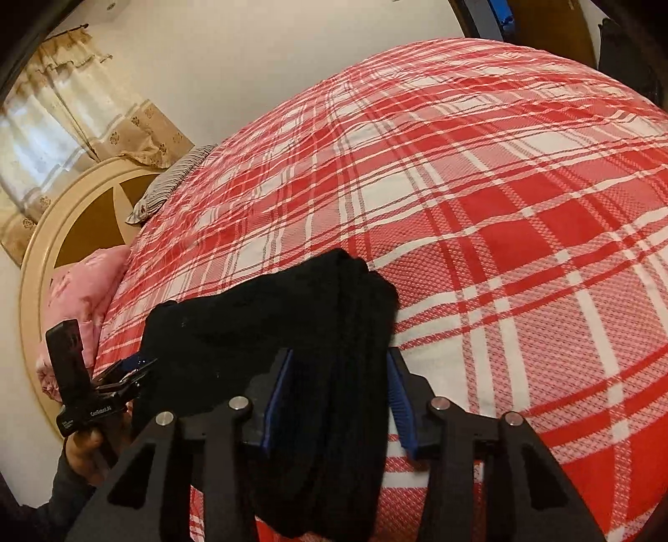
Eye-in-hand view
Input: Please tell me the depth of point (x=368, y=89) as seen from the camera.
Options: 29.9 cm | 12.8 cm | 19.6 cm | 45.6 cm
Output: 45.6 cm
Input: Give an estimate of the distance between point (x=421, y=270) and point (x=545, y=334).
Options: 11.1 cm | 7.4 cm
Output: 7.4 cm
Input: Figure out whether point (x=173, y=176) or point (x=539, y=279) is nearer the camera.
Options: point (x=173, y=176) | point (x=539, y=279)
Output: point (x=539, y=279)
